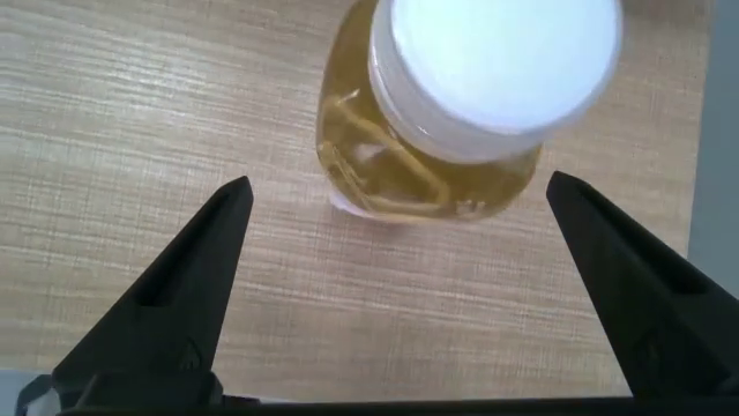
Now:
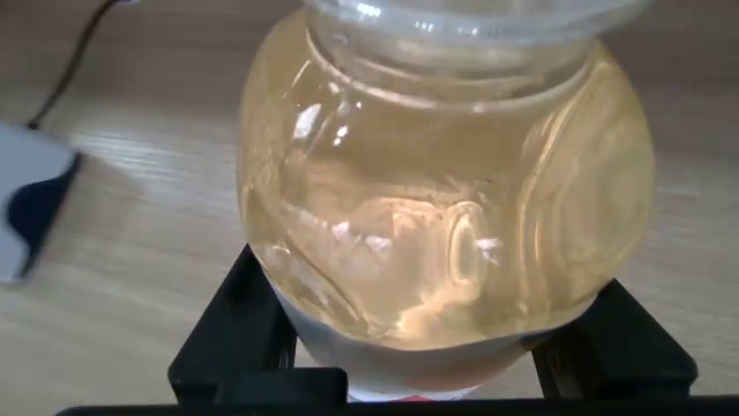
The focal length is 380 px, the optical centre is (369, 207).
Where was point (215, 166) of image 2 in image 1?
out of view
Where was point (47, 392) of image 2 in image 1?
out of view
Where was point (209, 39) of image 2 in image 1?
out of view
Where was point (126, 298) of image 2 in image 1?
out of view
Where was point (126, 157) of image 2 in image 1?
out of view
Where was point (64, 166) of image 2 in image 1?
out of view
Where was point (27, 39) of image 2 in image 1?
out of view
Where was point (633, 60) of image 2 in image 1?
out of view
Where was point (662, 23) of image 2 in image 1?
out of view
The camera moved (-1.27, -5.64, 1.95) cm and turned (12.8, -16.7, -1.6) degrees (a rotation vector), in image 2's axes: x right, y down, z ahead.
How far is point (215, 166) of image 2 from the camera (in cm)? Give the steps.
Same point in image 1: out of view, so can't triangulate
Estimated depth ≈ 28.7 cm
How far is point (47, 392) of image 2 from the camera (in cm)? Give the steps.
Same point in image 1: out of view, so can't triangulate
Estimated depth ≈ 25.9 cm
